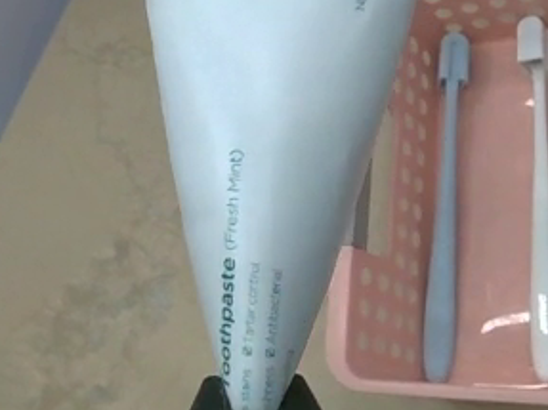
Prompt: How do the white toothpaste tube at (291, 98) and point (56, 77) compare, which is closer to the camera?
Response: The white toothpaste tube at (291, 98), by the look of it.

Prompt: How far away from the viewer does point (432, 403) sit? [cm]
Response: About 42.4 centimetres.

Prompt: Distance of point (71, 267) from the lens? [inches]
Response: Roughly 23.3 inches.

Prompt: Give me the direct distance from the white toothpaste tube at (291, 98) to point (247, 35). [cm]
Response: Looks like 1.1 centimetres.

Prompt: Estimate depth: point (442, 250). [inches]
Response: That's 16.7 inches.

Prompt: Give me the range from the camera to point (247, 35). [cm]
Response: Approximately 12.3 centimetres.

